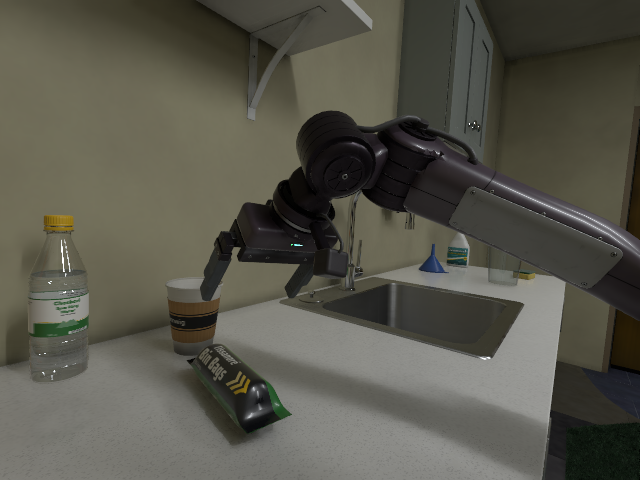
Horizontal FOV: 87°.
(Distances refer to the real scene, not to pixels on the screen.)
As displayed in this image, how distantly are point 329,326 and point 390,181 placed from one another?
0.455m

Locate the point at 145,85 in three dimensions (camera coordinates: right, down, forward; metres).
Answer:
(-0.306, -0.271, 0.593)

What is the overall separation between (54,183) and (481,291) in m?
1.181

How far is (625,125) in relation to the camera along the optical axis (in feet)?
8.478

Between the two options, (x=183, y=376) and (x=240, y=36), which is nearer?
(x=183, y=376)

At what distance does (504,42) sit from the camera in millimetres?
2727

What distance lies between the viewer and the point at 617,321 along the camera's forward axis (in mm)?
2773

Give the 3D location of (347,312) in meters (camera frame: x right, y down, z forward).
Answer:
(0.080, 0.210, 0.980)

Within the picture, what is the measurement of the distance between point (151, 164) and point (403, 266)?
1237mm

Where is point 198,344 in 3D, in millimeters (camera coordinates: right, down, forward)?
(-194, 167, 541)

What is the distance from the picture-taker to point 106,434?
0.347m

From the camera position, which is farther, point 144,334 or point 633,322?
point 633,322

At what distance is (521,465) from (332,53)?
104.7 cm

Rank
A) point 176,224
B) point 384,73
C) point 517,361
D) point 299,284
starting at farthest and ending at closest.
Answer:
point 384,73, point 176,224, point 517,361, point 299,284

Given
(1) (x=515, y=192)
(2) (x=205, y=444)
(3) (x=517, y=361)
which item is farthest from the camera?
(3) (x=517, y=361)

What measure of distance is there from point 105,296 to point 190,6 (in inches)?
21.99

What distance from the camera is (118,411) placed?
387mm

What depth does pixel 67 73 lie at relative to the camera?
50.3cm

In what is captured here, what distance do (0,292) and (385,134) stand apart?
0.550 meters

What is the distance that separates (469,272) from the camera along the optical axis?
1.570m

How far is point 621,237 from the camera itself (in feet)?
0.910

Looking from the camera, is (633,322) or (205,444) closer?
(205,444)

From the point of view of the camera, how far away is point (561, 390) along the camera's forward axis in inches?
93.33
